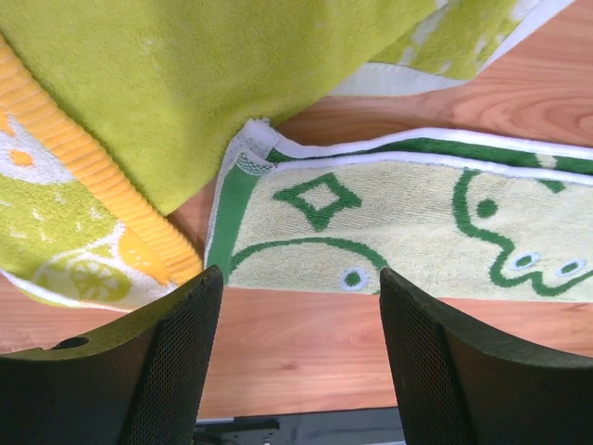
Q1. please estimate depth for the point at <432, 379>
In centimeters, please.
A1. 8.7

Q2. Tell me the distance from the viewpoint to the point at <71, 50>. In centimeters, please.
A2. 13.2

Q3. I'd like the distance from the camera to the point at <566, 90>. In centimeters, please.
A3. 17.1

